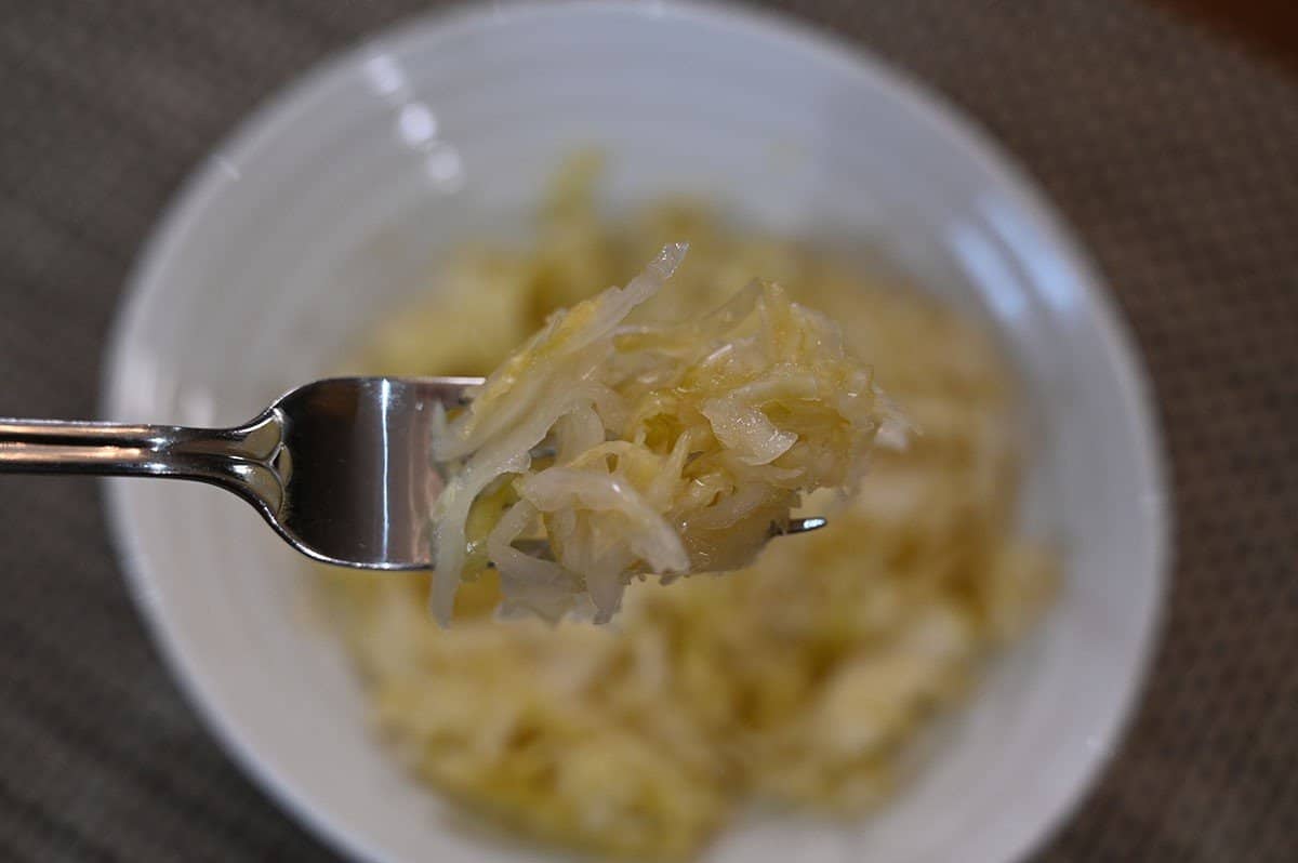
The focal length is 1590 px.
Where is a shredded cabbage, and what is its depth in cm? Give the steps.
Location: (650, 446)
Endpoints: (436, 531), (861, 363)
Size in the image = √((861 − 436)² + (531 − 363)²) = 457 px
True size ≈ 5.8 cm
Distance = focal length × true size ÷ size in the image = 1590 × 5.8 ÷ 457 = 20.2 cm
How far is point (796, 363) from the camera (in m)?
0.203
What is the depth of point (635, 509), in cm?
19.1
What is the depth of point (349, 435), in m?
0.208
